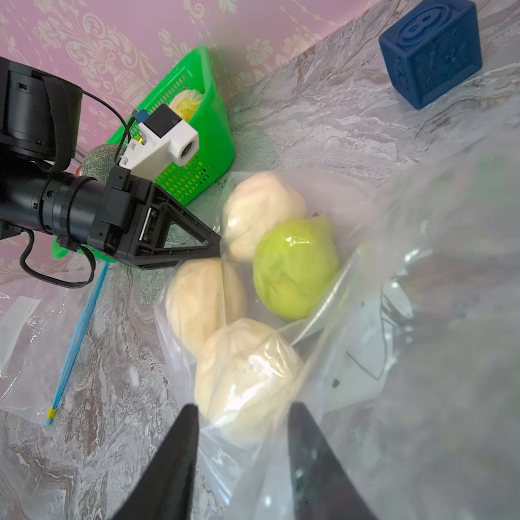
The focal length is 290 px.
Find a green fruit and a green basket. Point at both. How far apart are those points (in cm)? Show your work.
Green fruit: at (296, 266), depth ≈ 21.1 cm
Green basket: at (186, 181), depth ≈ 42.6 cm
Gap across the image ≈ 16.1 cm
Depth gap = 42.6 - 21.1 = 21.5 cm
Distance = √(gap across the image² + depth gap²) = √(16.1² + 21.5²) = 26.9 cm
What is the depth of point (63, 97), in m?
0.231
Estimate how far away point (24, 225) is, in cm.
25.7
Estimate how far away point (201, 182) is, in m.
0.438
